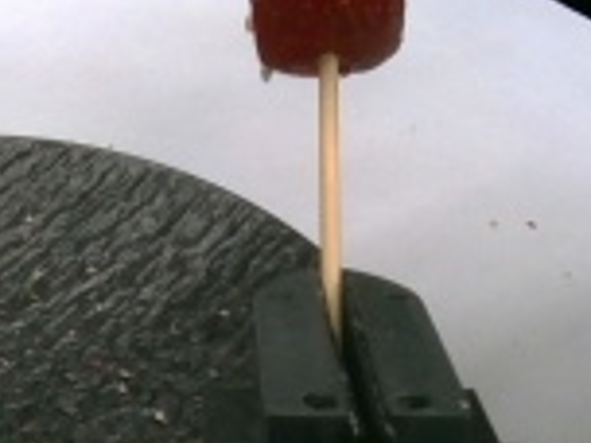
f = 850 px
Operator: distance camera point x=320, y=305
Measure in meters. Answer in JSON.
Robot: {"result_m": 0.102}
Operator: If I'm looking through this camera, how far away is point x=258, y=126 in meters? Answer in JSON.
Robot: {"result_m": 0.323}
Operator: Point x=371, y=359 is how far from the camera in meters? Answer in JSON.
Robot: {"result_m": 0.087}
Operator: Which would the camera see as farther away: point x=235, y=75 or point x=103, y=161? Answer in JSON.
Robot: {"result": "point x=235, y=75"}
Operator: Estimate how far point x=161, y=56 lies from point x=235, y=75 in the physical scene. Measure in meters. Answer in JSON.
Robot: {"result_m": 0.031}
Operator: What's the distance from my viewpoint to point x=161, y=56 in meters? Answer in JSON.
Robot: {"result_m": 0.349}
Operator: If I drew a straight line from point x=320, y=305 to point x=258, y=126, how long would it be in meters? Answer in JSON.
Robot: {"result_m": 0.226}
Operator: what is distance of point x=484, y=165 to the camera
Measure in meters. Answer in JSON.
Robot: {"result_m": 0.334}
